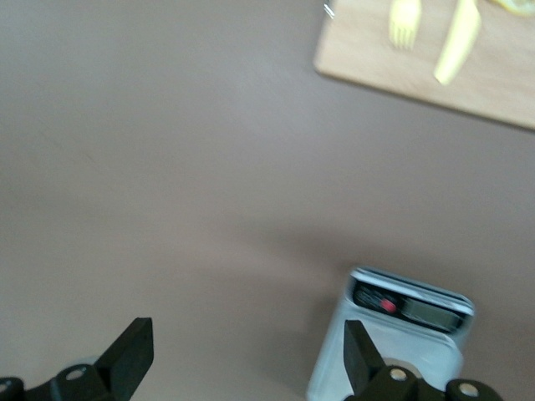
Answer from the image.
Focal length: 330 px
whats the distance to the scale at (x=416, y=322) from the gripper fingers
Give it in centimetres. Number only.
28.7

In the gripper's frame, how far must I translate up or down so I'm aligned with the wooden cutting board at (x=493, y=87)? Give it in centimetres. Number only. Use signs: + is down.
-17.1

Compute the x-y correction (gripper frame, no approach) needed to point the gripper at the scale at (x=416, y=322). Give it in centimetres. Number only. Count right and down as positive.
(18.0, 9.3)

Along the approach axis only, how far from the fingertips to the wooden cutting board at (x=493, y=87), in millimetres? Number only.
195

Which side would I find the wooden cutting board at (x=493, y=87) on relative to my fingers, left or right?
right

